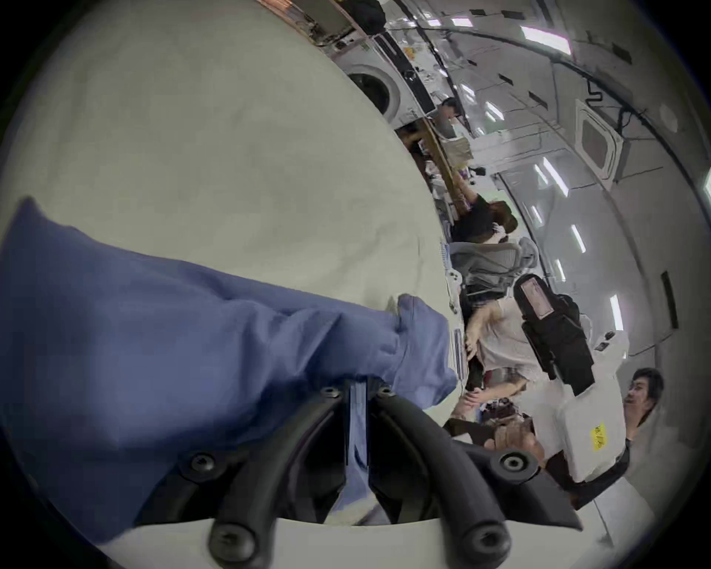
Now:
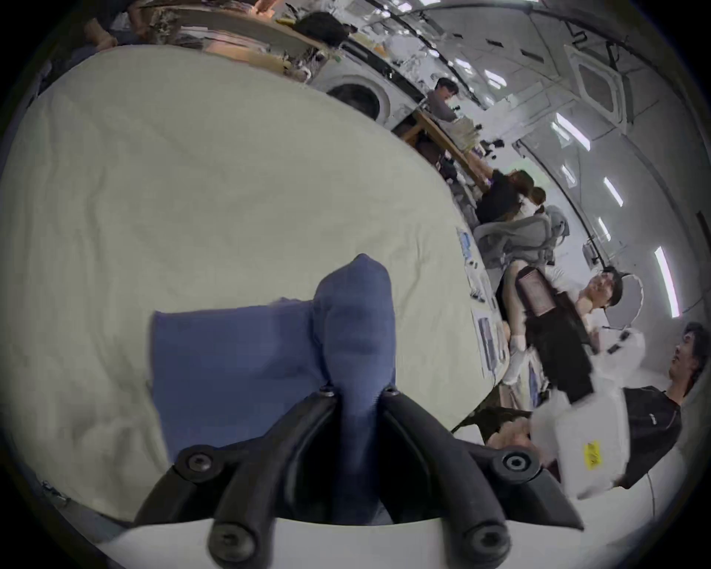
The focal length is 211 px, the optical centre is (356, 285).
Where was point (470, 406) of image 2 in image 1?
[445, 417]
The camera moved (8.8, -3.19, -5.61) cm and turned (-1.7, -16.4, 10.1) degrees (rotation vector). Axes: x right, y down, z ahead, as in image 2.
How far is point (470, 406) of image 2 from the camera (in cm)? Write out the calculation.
Same point in image 1: (445, 417)
Lens distortion: too large to triangulate
Estimated depth ≈ 35.1 cm
